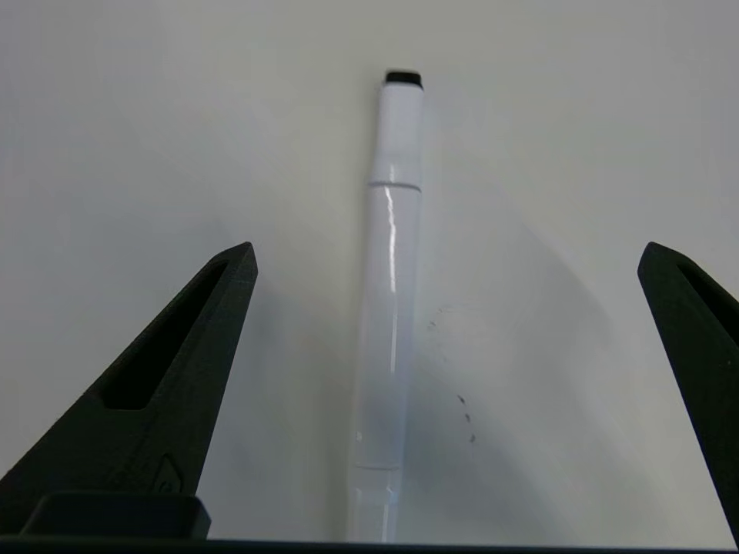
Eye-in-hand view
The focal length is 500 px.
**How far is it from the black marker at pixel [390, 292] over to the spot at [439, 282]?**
About 0.019 metres.

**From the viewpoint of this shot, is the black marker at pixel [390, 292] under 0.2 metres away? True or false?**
True.

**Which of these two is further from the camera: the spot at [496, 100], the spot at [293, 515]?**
The spot at [496, 100].

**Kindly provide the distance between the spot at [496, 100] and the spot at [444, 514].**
About 0.148 metres.

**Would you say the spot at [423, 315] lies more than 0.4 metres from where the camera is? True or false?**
False.

